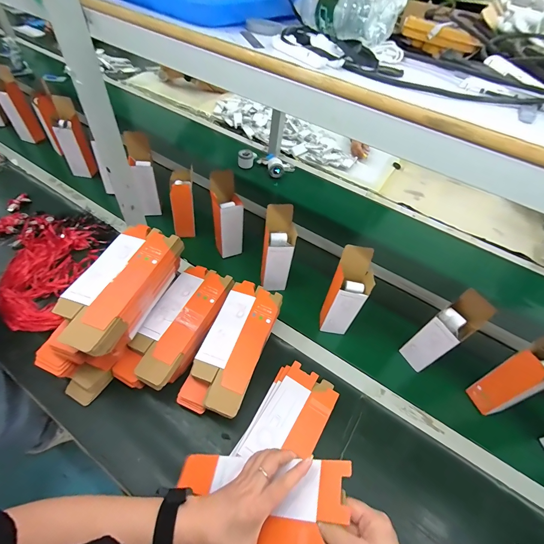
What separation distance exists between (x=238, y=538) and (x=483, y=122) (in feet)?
1.823

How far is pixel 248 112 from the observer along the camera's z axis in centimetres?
147.2

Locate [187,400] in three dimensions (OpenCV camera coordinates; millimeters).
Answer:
(-167, 253, 579)

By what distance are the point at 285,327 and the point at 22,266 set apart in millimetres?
681

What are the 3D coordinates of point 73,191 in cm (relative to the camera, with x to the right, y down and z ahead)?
(-67.4, -27.4, 99.7)

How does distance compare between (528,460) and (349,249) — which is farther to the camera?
(528,460)

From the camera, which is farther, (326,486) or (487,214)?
(487,214)

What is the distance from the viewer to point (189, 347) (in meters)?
0.600

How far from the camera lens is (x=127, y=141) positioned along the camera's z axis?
2.682 ft

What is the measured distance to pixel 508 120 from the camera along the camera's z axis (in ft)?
1.117

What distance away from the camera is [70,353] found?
513 millimetres

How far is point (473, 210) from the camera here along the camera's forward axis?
3.915 feet

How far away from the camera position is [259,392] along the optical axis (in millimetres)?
621

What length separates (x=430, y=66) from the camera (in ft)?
1.486

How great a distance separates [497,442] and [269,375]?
58.0 cm

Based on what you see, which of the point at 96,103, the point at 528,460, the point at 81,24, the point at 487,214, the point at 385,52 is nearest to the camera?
the point at 385,52

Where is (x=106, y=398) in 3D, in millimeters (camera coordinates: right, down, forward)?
(-342, 262, 608)

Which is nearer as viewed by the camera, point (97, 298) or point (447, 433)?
point (97, 298)

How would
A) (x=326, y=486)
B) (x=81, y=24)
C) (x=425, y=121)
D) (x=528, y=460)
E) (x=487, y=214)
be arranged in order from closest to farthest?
(x=425, y=121) → (x=326, y=486) → (x=81, y=24) → (x=528, y=460) → (x=487, y=214)

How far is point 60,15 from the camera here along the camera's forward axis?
19.88 inches

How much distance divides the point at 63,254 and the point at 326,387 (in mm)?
769

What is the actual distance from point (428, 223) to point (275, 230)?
2.273 ft

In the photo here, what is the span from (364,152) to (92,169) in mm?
1102
